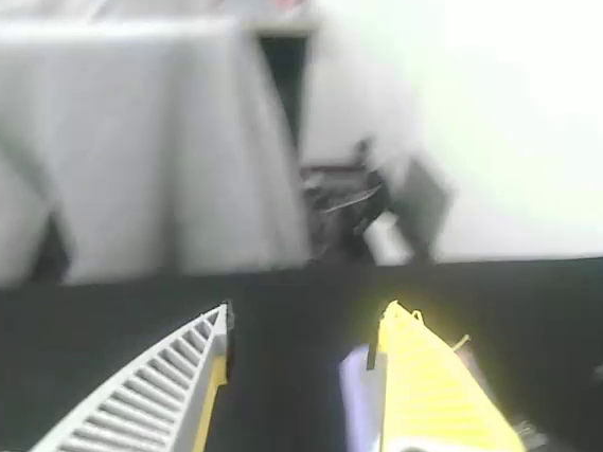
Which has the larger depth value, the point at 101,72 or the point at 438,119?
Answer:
the point at 438,119
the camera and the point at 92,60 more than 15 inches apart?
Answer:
yes
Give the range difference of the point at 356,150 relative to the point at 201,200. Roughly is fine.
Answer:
39 inches
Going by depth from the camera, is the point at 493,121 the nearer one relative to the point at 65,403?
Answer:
no
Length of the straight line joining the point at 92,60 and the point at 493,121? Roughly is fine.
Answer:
30 inches
